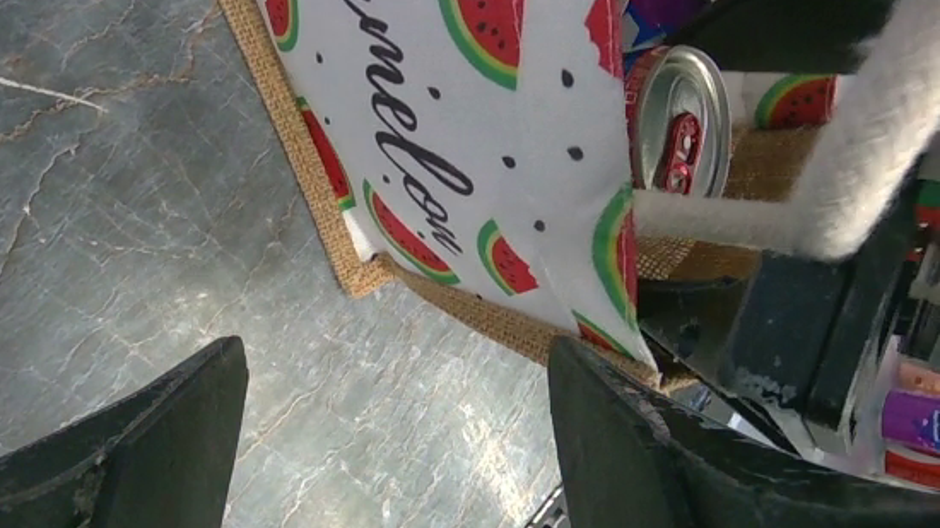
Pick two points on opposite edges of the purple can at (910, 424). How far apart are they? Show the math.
True span ≈ 6.2 cm
Edge pixels: (910, 393), (910, 446)
Span in pixels = 446 − 393 = 53 px
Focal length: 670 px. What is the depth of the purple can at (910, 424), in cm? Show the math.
Depth = focal length × true span ÷ span in pixels = 670 × 6.2 ÷ 53 = 78.4 cm
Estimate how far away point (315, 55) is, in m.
0.215
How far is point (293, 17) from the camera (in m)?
0.214
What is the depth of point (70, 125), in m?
0.204
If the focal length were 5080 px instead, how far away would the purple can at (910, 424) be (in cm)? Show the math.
Depth = focal length × true span ÷ span in pixels = 5080 × 6.2 ÷ 53 = 594.3 cm
